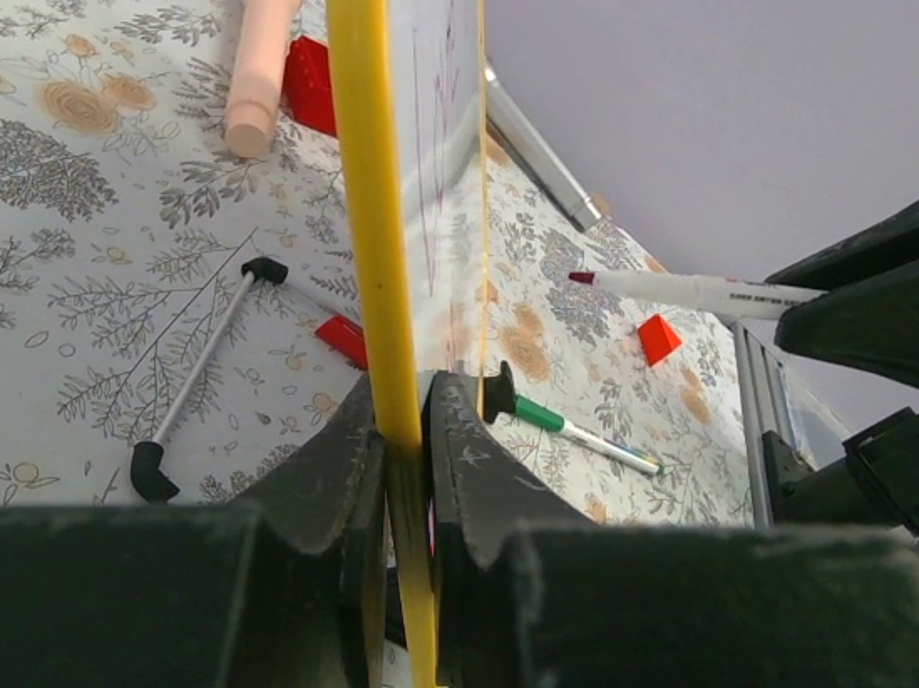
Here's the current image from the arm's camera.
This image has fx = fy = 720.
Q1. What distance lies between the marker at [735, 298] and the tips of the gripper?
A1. 10.4cm.

